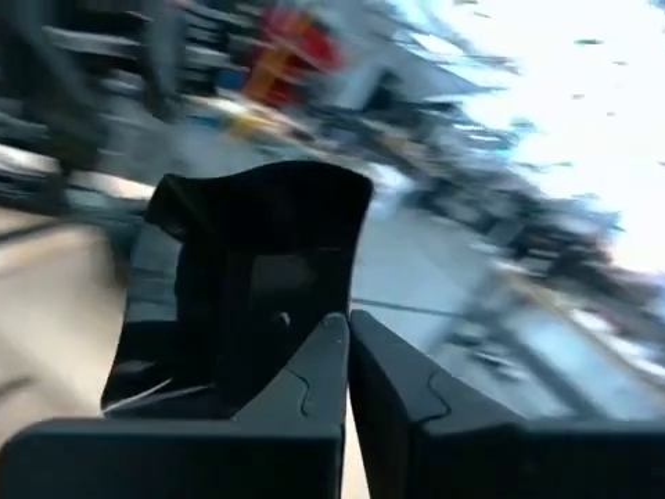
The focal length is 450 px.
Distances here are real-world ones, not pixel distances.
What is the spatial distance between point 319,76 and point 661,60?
2.731 metres

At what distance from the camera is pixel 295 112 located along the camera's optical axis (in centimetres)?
430.3

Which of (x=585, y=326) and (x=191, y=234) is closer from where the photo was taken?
(x=191, y=234)

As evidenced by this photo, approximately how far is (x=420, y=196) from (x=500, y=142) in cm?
84.7

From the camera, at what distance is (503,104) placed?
4167 millimetres

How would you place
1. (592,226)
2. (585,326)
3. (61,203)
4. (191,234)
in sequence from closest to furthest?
(191,234), (61,203), (585,326), (592,226)

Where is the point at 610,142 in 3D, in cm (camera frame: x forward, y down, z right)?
(382.2, -87.1, 224.2)

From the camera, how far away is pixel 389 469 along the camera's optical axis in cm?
7.2

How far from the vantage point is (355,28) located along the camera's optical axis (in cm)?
420.8

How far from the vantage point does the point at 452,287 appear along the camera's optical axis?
3995mm

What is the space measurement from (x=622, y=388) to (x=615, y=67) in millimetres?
2524

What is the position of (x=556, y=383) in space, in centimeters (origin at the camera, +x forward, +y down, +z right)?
(307.2, 88.4, 146.8)

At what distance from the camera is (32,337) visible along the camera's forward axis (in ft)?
1.406

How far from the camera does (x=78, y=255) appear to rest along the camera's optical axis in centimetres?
57.6

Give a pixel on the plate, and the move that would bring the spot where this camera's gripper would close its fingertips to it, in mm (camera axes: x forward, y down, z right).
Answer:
[256,264], offset (57, -14, -31)

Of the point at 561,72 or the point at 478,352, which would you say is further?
the point at 561,72

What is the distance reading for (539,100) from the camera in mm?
4045

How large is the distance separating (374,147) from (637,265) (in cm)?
237.4
